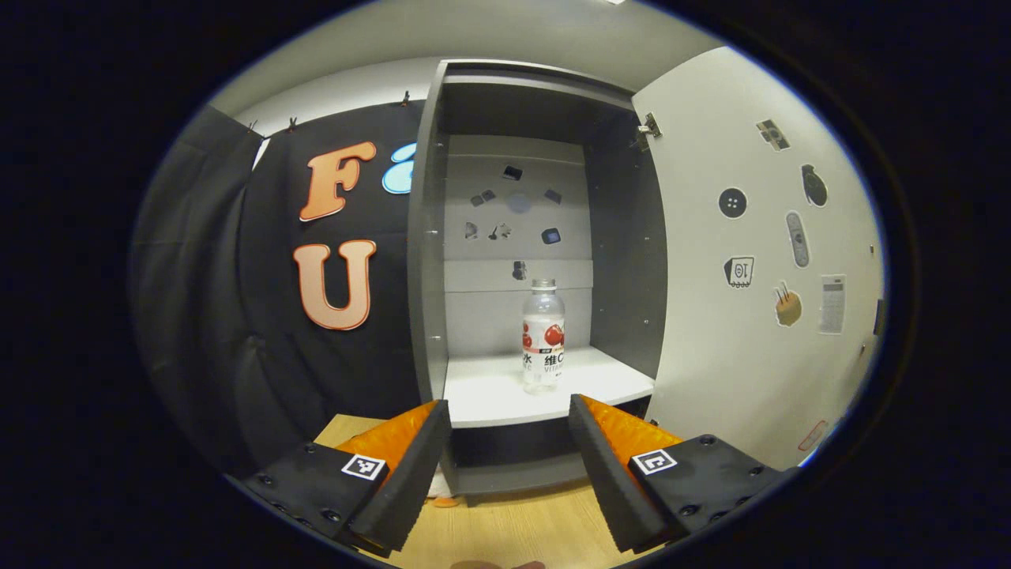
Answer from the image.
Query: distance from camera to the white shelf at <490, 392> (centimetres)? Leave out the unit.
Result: 39.0
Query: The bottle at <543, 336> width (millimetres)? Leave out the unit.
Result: 63
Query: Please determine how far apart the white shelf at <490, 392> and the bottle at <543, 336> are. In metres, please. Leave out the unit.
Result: 0.145
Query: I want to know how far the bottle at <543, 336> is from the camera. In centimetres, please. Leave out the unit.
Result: 35.9
